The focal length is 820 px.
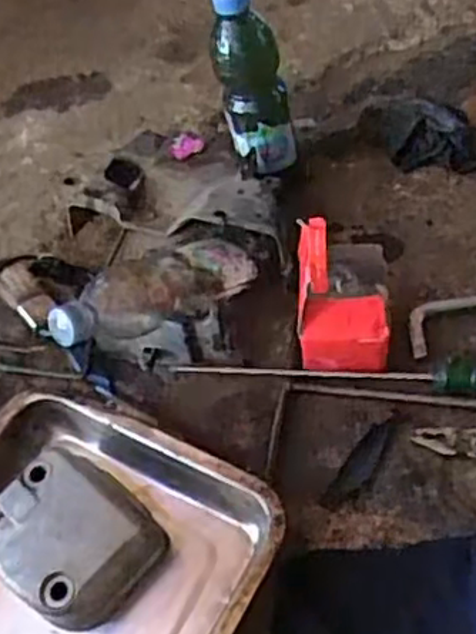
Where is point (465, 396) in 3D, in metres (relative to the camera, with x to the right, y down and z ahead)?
(0.200, 0.069, 0.705)

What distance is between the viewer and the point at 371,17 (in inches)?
40.65

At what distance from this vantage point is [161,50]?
105.3 centimetres

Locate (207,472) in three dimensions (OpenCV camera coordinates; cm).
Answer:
(-2.2, 11.9, 64.2)

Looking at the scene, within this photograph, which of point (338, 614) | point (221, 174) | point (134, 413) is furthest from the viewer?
point (221, 174)

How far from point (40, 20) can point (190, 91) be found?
0.27 metres

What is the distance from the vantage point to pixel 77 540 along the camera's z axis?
0.62m

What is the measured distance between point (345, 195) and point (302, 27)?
0.30 metres

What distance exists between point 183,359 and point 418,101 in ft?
1.27

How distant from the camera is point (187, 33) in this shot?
1079mm

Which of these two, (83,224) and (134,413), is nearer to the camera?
(134,413)

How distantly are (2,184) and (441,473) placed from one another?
58.2 centimetres

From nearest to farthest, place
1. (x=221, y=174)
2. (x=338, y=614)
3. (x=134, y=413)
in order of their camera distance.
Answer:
(x=338, y=614) < (x=134, y=413) < (x=221, y=174)

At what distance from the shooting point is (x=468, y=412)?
2.281 ft

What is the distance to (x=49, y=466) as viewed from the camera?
660 mm

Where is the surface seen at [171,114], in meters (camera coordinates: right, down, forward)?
(-0.077, -0.243, 0.980)

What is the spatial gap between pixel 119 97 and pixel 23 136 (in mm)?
122

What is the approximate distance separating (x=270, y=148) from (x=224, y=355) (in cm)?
22.4

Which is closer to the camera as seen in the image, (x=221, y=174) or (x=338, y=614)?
(x=338, y=614)

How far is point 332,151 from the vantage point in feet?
3.02

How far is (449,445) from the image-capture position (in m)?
0.68

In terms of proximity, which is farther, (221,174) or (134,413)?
(221,174)

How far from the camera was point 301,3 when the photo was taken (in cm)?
108.0
